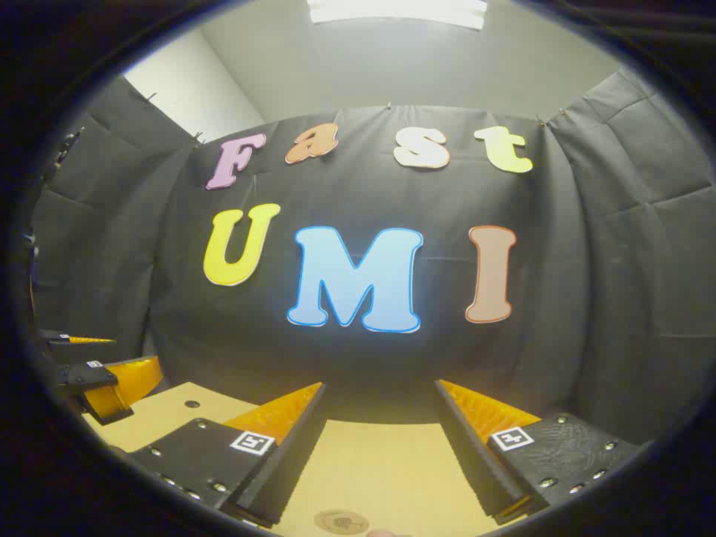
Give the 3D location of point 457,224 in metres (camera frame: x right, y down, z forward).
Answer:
(0.274, -0.144, 0.638)

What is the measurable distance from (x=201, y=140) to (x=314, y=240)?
105.2 centimetres

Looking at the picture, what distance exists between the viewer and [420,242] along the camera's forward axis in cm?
63.5

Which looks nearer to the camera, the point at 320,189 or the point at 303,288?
the point at 303,288

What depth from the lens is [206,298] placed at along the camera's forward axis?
0.714m

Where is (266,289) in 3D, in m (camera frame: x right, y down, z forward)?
(-0.263, 0.061, 0.671)

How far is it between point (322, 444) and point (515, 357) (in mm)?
621

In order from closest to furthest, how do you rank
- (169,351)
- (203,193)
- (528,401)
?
(528,401) < (169,351) < (203,193)

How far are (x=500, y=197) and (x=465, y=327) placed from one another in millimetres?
460

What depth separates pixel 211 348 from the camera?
0.689 metres

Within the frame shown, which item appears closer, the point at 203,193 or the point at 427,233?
the point at 427,233

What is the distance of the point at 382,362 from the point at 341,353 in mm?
111

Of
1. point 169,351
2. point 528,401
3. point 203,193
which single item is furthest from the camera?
point 203,193

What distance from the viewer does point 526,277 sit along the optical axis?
0.593 m

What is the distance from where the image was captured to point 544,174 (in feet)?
2.007

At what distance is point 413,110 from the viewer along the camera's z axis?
0.792 m

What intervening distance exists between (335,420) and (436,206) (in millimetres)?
780

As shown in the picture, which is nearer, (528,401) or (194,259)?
(528,401)

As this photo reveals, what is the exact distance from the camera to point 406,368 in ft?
1.944

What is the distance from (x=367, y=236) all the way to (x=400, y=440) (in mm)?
667

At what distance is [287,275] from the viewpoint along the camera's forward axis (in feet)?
2.206

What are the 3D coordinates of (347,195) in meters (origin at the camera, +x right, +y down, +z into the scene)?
(-0.032, -0.253, 0.716)

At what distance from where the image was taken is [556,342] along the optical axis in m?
0.515
